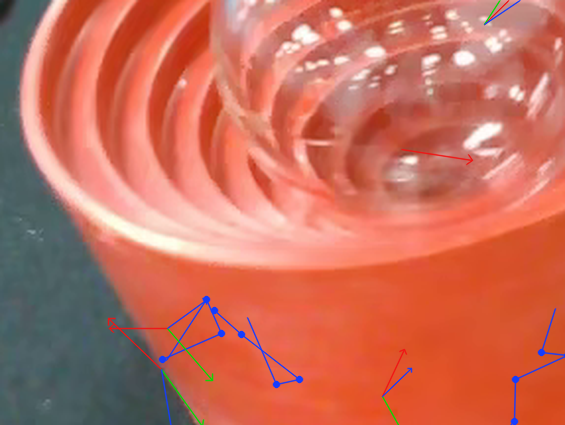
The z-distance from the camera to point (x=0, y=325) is 19.6 cm.
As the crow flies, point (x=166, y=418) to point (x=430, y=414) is 5.5 cm.
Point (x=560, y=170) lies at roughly 14.4 cm from the camera.
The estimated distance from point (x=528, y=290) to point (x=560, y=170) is 3.2 cm.
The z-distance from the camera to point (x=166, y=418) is 17.2 cm.
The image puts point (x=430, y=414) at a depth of 12.8 cm.
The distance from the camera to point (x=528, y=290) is 11.6 cm.
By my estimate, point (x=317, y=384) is 12.8 cm from the camera.
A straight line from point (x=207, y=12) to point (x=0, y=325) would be 6.2 cm long.
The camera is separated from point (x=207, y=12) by 17.3 cm.
